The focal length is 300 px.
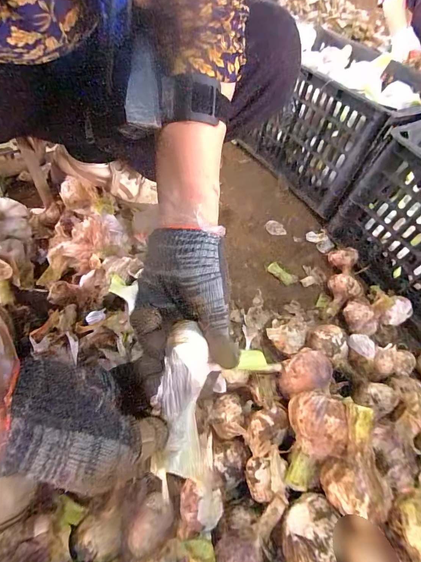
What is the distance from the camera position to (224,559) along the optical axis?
11.16 inches

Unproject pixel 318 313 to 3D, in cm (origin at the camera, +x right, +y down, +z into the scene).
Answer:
(17.8, 5.0, 50.9)

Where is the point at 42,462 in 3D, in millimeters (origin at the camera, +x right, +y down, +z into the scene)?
(-89, 94, 170)

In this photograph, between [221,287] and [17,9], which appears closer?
[17,9]

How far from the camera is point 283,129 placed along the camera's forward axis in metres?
0.61

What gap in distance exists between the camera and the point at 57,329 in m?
0.40

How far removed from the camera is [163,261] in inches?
10.05

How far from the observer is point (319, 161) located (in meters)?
0.57

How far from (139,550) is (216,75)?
43.3 centimetres

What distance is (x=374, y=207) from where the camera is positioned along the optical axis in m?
0.51

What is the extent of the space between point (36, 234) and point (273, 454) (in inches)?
18.01

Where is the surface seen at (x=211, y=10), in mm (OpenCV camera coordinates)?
(1, -207, 212)

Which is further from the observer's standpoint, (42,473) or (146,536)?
(146,536)

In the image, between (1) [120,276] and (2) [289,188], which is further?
(2) [289,188]

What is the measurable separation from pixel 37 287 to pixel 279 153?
1.762 feet

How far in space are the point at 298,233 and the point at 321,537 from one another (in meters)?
0.45

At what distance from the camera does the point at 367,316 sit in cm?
47.9

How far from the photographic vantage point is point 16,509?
311 mm

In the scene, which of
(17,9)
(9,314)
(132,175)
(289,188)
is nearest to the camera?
(17,9)

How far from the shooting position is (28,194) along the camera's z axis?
1.917 ft

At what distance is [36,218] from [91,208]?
89 mm

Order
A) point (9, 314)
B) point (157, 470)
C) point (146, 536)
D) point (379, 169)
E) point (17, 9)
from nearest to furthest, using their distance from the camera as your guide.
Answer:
1. point (17, 9)
2. point (157, 470)
3. point (146, 536)
4. point (9, 314)
5. point (379, 169)

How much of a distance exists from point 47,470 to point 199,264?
15.5 cm
